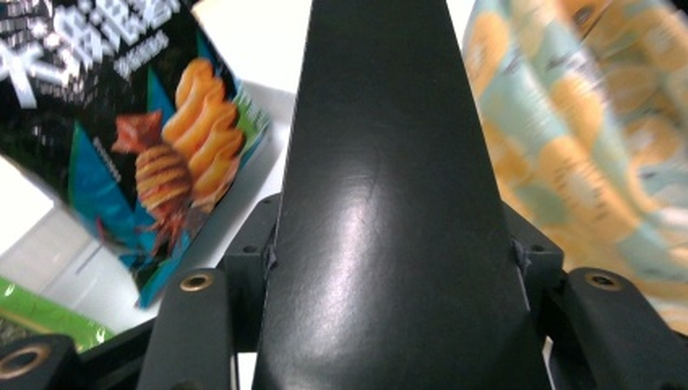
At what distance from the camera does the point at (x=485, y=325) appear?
66 millimeters
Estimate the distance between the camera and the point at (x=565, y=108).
172 millimeters
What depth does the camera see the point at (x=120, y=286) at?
213 millimeters
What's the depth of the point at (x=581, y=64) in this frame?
172 millimeters
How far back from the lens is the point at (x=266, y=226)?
85 millimeters
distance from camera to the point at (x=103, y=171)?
164 millimeters
